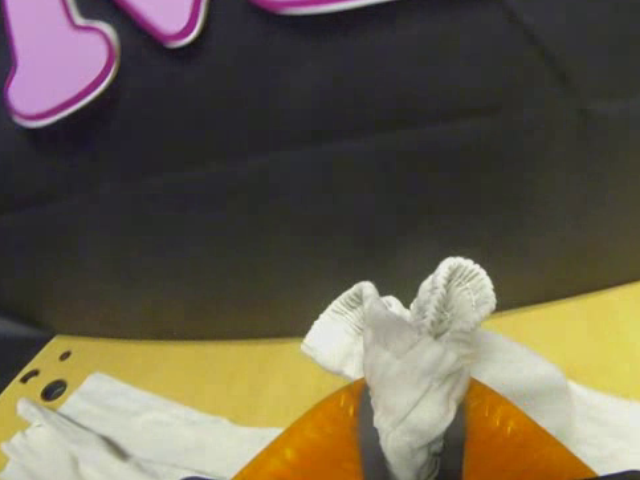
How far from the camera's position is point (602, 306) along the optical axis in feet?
0.928

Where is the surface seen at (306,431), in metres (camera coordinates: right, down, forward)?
(-0.005, 0.055, 0.099)

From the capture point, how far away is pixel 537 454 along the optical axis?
74 mm

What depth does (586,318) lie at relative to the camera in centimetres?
27.8

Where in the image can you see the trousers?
(117, 448)

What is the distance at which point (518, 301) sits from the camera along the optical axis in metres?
0.322

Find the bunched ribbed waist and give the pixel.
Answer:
(410,342)

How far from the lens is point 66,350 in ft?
1.483

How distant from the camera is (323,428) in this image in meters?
0.099

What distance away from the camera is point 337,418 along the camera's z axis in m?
0.105

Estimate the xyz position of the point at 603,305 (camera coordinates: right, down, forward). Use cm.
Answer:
(22.4, 6.8, 28.4)

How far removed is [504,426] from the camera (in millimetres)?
90
